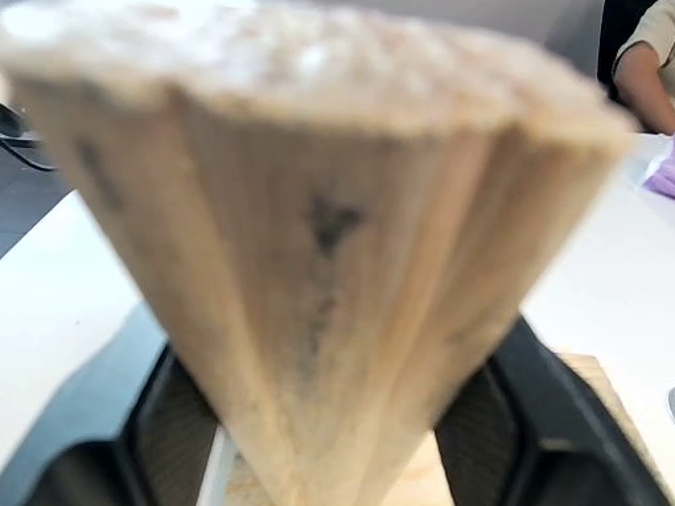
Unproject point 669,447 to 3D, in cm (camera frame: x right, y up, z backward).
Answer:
(21.3, -12.5, -26.7)

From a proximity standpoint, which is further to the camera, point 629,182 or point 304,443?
point 629,182

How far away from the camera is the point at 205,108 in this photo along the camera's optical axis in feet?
0.132

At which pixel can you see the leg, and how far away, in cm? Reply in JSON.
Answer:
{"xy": [321, 254], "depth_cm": 5.0}

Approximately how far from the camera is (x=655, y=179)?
1.872ft

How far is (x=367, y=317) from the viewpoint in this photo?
5.7 cm

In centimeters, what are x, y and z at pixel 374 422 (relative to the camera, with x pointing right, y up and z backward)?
(0.6, -2.9, -7.0)

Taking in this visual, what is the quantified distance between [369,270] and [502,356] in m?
0.028

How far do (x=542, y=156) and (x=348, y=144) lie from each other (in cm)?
2.1

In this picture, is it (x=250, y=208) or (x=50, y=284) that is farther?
(x=50, y=284)

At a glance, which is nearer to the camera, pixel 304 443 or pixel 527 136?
pixel 527 136

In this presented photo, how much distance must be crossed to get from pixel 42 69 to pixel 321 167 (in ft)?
0.092

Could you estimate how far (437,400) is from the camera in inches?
2.69

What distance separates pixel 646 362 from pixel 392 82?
1.228 ft

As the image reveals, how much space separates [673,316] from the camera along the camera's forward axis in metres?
0.367

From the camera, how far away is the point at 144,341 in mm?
61

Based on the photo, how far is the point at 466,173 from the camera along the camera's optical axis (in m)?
0.047

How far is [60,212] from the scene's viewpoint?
1.327 feet
